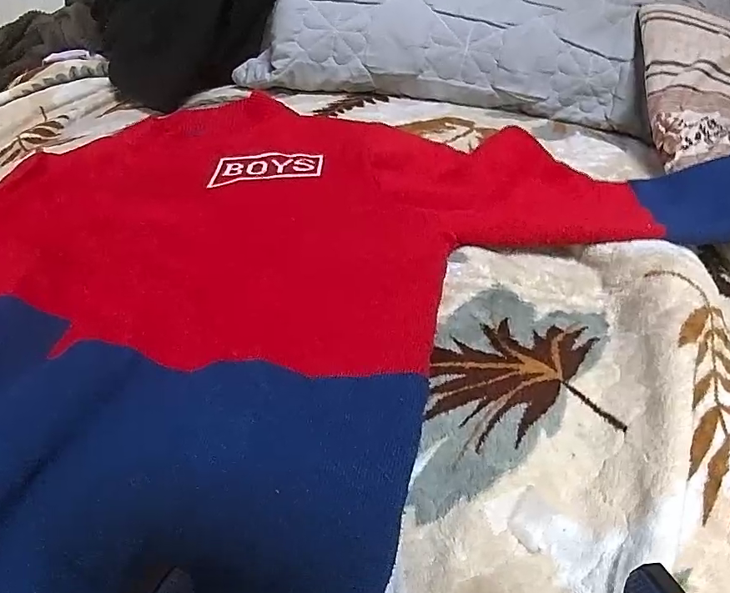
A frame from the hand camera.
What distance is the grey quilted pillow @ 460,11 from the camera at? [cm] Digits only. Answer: 47.7
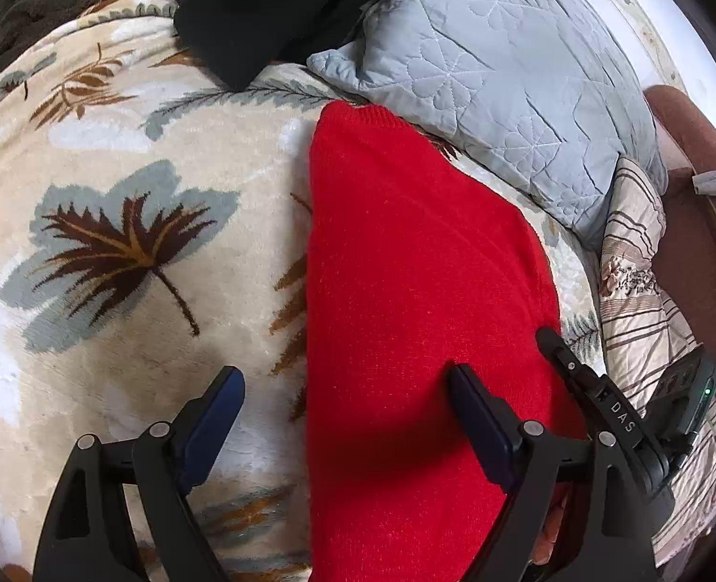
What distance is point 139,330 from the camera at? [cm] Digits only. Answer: 11.2
